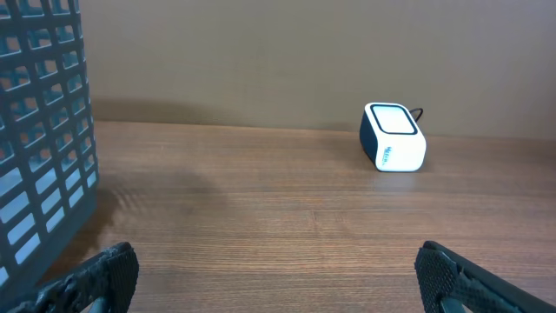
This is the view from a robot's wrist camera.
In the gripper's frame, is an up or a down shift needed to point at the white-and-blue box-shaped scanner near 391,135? Go down.
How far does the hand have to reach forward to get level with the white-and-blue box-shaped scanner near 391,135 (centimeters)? The white-and-blue box-shaped scanner near 391,135: 38.0 cm.
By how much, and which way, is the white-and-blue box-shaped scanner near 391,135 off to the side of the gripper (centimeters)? That's 19.2 cm to the right.
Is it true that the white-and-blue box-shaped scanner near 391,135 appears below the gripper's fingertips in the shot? No.
